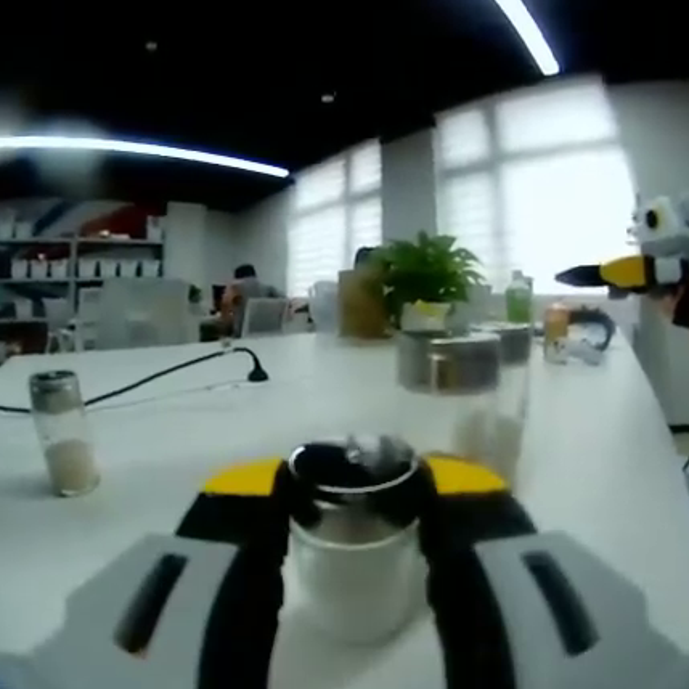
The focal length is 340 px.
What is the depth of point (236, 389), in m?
0.506
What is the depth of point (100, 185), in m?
3.695
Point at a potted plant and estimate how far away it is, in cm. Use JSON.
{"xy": [431, 273], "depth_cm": 102.6}
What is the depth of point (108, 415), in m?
0.329
